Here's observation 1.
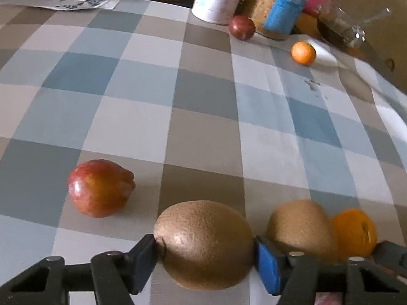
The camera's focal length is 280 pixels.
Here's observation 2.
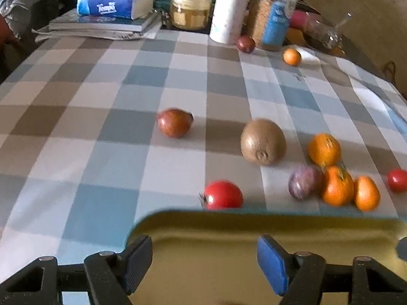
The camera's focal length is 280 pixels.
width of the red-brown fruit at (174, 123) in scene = 4 cm
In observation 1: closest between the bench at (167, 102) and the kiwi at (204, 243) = The kiwi
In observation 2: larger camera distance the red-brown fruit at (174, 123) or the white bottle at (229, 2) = The white bottle
